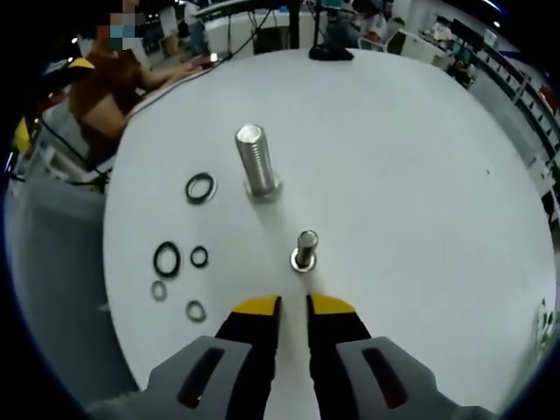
Which is nearer in depth, the small upright bolt @ (305,248) or the large upright bolt @ (255,161)? Tell me briefly. Answer: That's the small upright bolt.
Figure out whether the spot at (371,278) or the spot at (170,171) is nearer the camera. Tell me briefly. Answer: The spot at (371,278) is nearer the lens.
What depth would a depth sensor at the camera report for the spot at (402,314)? A rough figure will do. Tell me briefly. Answer: I'd say 4 inches.
